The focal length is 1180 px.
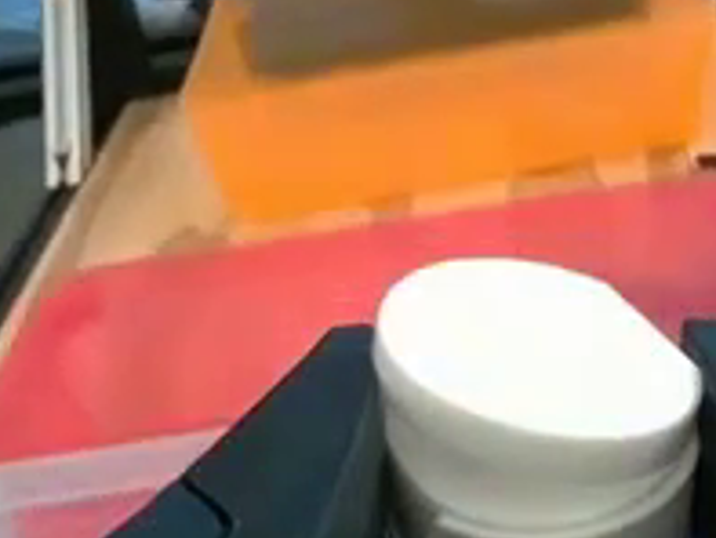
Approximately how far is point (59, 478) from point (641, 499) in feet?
0.42

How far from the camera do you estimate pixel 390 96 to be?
0.54m

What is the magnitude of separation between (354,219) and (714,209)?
205mm

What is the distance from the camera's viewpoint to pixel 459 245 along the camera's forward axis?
412mm

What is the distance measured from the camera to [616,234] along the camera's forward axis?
1.334 ft

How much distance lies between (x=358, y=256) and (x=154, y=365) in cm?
8.7

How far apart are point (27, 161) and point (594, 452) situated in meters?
0.66

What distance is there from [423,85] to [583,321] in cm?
44.9

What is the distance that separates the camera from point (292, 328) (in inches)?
16.99

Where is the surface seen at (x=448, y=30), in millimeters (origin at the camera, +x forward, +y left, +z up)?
(687, -54, 140)

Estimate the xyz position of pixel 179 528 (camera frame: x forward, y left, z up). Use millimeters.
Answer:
(70, 10, -15)

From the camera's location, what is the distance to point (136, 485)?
0.637 feet

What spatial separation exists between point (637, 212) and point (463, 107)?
161mm

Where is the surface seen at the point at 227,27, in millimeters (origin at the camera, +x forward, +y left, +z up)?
(671, 73, 137)

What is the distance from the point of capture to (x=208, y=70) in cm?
60.5

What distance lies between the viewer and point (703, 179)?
39.2cm

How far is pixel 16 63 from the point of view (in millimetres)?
806

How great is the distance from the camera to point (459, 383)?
0.09 meters
